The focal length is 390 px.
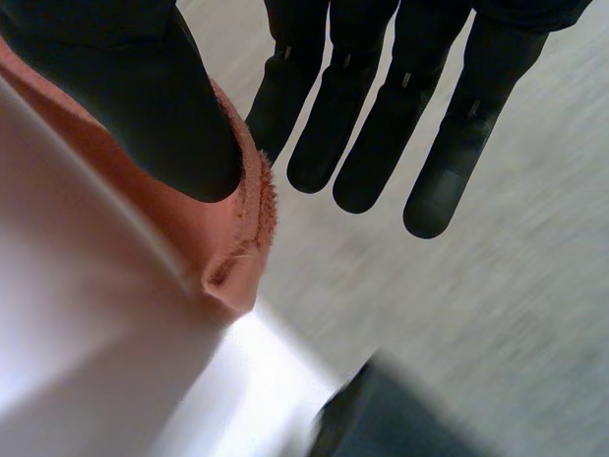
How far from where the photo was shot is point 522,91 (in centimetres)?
47.4

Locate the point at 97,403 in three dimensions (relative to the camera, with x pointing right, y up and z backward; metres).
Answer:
(-0.135, -0.114, -0.252)

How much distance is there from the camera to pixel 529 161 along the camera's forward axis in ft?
1.586

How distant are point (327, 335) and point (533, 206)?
32.2 centimetres

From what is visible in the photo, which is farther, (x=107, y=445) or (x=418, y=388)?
(x=418, y=388)

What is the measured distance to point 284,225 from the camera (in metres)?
0.538

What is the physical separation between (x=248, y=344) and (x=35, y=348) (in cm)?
23.9

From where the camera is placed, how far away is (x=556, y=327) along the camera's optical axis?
50.6 centimetres

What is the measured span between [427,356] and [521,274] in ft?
0.545

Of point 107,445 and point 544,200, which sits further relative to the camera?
point 544,200

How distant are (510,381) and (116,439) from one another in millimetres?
492

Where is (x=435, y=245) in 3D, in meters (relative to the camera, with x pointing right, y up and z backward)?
(0.174, -0.023, -0.514)

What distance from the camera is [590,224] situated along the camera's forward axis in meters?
0.483

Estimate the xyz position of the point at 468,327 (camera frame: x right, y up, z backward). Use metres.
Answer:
(0.222, -0.133, -0.522)

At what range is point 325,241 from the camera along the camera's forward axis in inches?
20.99

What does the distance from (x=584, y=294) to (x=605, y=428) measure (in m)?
0.188

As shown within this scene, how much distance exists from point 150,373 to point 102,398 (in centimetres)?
4.5

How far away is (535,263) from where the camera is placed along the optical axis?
1.635 feet

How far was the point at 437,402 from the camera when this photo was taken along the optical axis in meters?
0.542

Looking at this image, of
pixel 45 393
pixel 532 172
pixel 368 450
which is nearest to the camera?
pixel 368 450

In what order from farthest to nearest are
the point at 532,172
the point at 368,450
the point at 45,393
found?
the point at 532,172
the point at 45,393
the point at 368,450

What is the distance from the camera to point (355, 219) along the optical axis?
52.4 cm

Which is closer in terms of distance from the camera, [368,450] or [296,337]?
[368,450]
